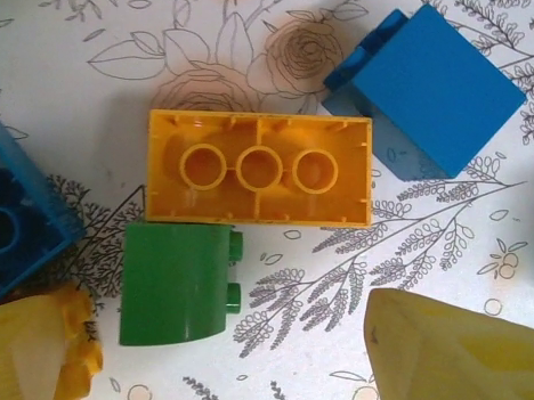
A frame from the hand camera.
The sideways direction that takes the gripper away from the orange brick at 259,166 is left.
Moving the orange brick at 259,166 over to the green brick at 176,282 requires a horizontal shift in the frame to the left.
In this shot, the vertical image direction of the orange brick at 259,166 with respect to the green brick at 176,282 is up.
